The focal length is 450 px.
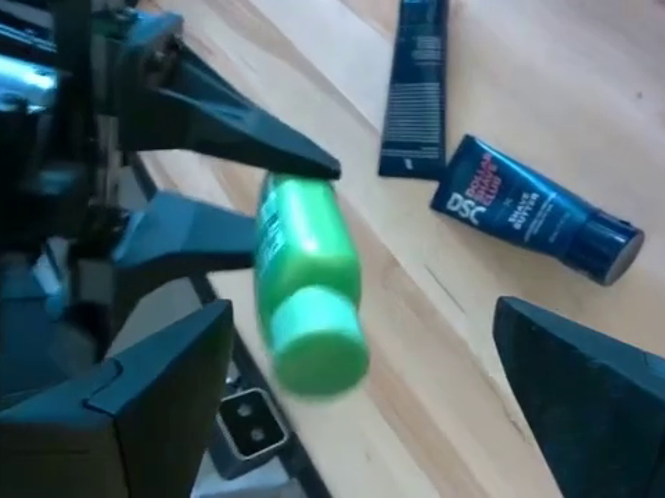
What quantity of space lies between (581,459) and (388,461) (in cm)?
21.7

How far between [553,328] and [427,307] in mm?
176

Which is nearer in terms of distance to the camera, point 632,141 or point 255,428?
point 632,141

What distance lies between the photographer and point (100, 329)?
0.18 metres

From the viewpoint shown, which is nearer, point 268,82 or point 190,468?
point 190,468

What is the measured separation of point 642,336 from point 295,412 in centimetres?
22.1

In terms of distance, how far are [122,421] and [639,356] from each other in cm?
8.4

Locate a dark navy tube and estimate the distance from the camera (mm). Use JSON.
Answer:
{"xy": [535, 208], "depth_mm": 216}

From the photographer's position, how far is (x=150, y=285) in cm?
17.2

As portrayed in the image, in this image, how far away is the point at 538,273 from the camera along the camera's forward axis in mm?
231

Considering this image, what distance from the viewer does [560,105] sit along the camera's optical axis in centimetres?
22.7

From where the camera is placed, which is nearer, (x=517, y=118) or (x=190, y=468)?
(x=190, y=468)

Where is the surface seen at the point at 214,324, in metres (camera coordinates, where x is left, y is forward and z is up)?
(0.024, 0.092, -0.015)

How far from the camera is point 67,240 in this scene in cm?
15.1

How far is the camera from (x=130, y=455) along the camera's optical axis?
62 mm

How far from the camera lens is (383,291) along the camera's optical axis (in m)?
0.28

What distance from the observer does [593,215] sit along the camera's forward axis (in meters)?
0.20

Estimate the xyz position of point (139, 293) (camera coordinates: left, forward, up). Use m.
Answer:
(0.074, 0.172, -0.017)

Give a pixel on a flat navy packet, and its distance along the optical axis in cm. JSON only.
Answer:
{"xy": [414, 83], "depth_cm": 26.1}
